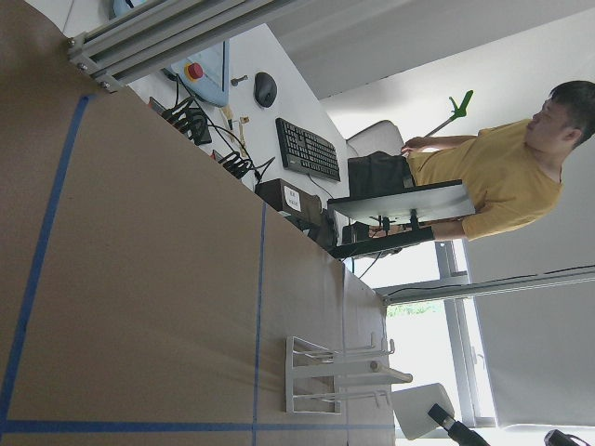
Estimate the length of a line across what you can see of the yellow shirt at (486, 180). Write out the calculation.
Physical span: about 37.4 cm
Opposite edges: (473, 140), (503, 230)
Span in the image = sqrt((503 - 473)^2 + (230 - 140)^2) = 95 px
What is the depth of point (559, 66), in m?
2.239
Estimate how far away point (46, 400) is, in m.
0.388
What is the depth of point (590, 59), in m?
2.196
